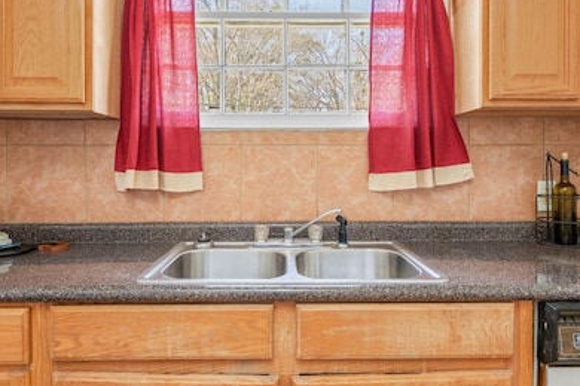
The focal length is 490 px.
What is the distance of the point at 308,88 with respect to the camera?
85.0 inches

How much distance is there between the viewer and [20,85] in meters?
1.68

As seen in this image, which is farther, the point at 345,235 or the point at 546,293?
the point at 345,235

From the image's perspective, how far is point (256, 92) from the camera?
2.16 metres

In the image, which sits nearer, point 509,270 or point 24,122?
point 509,270

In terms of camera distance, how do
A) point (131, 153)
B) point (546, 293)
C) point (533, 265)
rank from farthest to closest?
point (131, 153), point (533, 265), point (546, 293)

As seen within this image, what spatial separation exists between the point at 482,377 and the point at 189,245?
1133mm

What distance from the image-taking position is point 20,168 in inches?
80.6

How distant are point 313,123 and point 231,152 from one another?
371 mm

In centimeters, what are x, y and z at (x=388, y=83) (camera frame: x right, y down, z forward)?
(41, -45, 199)

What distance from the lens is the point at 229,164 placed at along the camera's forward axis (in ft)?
6.82

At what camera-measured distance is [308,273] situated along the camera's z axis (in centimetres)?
194

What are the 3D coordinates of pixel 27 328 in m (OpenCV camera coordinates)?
(-0.72, 0.37, 1.37)

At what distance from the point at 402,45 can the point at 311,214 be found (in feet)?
2.61

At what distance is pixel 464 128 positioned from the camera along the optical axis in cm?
210

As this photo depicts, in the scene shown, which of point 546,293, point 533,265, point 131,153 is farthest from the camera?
point 131,153

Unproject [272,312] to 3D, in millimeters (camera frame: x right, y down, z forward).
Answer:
(-48, 328, 1394)

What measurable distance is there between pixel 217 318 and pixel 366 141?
3.44ft

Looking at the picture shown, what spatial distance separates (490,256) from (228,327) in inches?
39.1

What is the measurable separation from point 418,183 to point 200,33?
1.14 metres

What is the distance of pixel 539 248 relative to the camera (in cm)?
194

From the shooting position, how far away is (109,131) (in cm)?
206

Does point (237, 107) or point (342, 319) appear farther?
point (237, 107)
